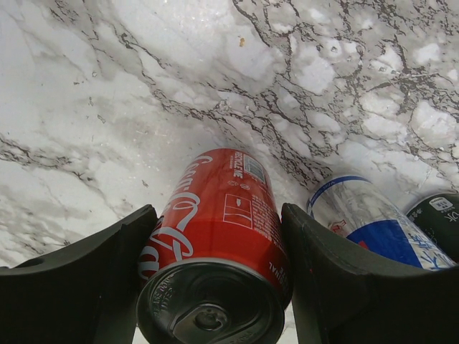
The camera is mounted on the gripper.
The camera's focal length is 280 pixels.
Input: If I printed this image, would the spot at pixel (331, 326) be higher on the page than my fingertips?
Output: No
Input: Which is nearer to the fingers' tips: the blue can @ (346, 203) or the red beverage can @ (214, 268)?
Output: The red beverage can
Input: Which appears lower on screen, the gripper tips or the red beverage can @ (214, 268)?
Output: The red beverage can @ (214, 268)
